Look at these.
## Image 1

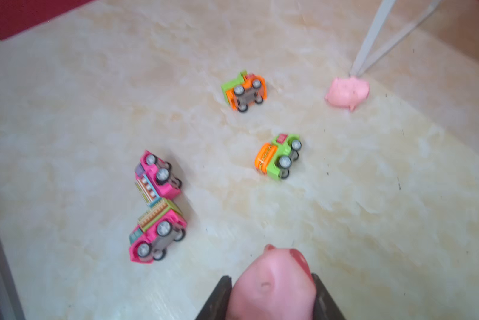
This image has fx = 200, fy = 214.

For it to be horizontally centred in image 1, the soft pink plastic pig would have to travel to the left.
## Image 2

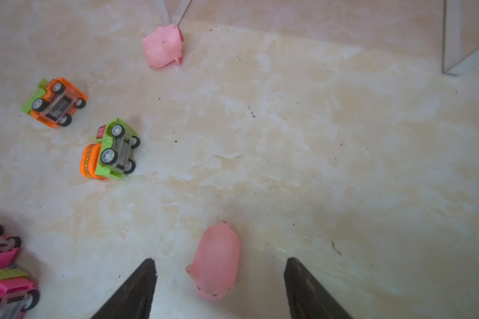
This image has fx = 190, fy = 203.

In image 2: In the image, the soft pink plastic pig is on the left.
